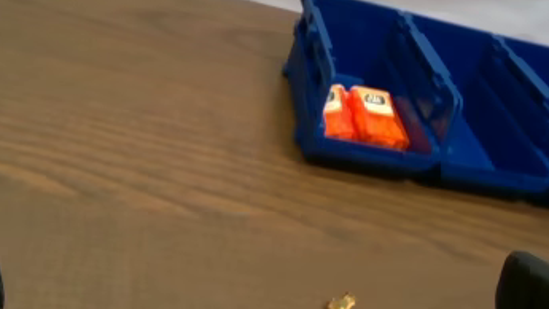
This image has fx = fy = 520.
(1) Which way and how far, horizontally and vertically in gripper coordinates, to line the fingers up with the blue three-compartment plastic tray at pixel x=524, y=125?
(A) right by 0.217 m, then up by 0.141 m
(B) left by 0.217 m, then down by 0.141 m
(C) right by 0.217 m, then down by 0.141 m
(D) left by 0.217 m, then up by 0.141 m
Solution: C
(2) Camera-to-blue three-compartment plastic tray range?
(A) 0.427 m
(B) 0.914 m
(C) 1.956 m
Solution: A
